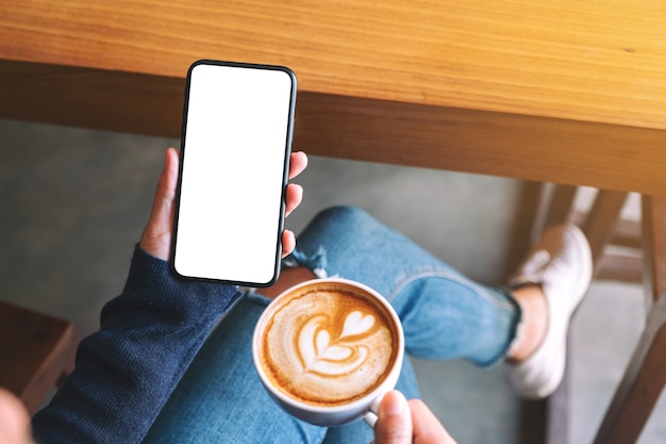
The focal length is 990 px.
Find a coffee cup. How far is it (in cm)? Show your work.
Pixel: (329, 350)
Edges: (252, 341), (401, 360)
Size in pixels = √((401 - 252)² + (360 - 341)²) = 150 px
Actual size ≈ 10.6 cm
Depth = focal length · actual size / size in pixels = 990 · 10.6 / 150 = 70.0 cm
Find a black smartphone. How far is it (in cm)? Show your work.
Pixel: (233, 171)
Edges: (225, 280), (242, 63)
Size in pixels = √((242 - 225)² + (280 - 63)²) = 218 px
Actual size ≈ 16.0 cm
Depth = focal length · actual size / size in pixels = 990 · 16.0 / 218 = 72.7 cm
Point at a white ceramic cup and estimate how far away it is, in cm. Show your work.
Pixel: (347, 407)
Edges: (286, 290), (373, 426)
Size in pixels = √((373 - 286)² + (426 - 290)²) = 161 px
Actual size ≈ 11.1 cm
Depth = focal length · actual size / size in pixels = 990 · 11.1 / 161 = 68.3 cm
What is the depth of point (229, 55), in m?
0.69
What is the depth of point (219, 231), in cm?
73.3
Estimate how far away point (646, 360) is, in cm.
87.6
